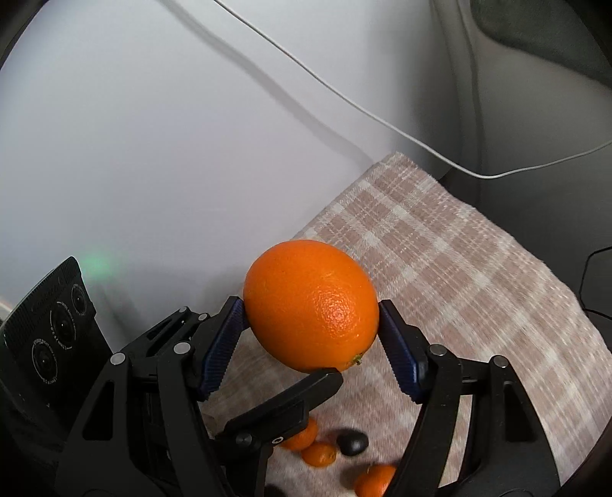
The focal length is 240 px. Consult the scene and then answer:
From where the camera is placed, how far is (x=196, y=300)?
9.91 inches

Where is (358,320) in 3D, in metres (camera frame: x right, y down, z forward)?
(0.021, 0.033, 0.093)

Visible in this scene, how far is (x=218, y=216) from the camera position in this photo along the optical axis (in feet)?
0.665

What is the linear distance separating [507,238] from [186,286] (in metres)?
0.321

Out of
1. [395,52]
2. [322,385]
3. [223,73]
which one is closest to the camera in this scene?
[322,385]

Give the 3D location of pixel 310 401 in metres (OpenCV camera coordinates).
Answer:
(0.001, 0.069, 0.085)

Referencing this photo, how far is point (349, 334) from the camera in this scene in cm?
9.0

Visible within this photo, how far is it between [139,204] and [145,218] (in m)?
0.014

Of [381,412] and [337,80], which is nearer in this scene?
[381,412]

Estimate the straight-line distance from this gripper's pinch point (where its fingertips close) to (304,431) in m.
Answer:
0.110

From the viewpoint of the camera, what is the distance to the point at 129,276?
18.8 cm

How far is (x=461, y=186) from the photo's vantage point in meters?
0.370

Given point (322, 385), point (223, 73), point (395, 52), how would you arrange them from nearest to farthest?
point (322, 385)
point (223, 73)
point (395, 52)

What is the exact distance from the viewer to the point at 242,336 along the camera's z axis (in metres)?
0.230

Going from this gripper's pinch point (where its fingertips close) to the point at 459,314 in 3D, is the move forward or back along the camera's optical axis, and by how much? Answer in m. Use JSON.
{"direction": "forward", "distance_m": 0.019}

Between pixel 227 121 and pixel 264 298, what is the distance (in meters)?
0.134

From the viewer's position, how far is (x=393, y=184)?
0.227m

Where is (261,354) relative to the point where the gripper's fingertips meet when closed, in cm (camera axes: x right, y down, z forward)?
(-4.7, 7.4, 8.2)

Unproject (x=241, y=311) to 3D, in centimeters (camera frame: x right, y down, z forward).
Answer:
(-3.3, 3.5, 11.1)

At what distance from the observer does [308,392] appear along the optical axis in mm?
83

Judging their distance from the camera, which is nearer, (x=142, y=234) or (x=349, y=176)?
(x=142, y=234)

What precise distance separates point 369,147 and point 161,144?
0.202m

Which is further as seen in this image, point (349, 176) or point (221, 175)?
point (349, 176)

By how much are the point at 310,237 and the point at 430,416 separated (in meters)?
0.214

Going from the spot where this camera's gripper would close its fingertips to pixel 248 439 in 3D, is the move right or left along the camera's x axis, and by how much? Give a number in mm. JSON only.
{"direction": "left", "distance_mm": 24}

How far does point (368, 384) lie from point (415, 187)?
0.616 ft

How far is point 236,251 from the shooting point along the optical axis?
23.8 centimetres
